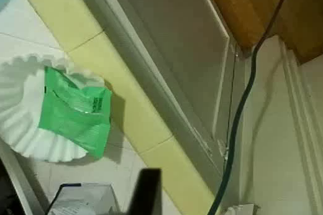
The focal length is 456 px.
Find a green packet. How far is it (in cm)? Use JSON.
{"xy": [75, 111], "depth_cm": 54.1}
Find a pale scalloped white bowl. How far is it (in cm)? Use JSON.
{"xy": [11, 109], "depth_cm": 56.1}
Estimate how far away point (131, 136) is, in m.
0.58
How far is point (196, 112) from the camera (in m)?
0.67
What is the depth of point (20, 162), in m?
0.62
